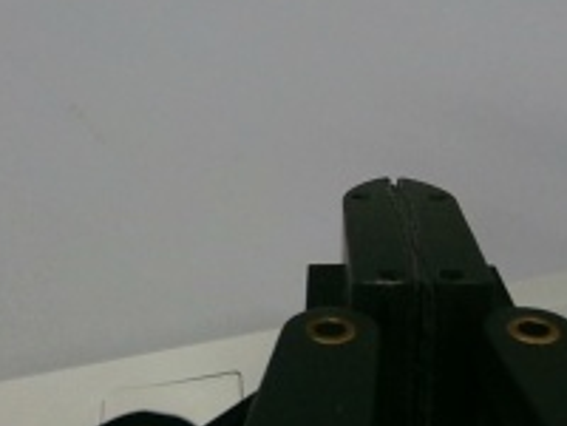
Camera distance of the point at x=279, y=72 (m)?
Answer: 0.224
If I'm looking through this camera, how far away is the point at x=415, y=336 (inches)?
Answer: 3.1
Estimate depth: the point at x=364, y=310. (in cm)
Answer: 7.9
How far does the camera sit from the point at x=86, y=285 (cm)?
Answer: 18.3
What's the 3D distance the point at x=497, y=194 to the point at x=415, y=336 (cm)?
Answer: 11.0
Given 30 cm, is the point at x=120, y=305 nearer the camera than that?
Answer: Yes.
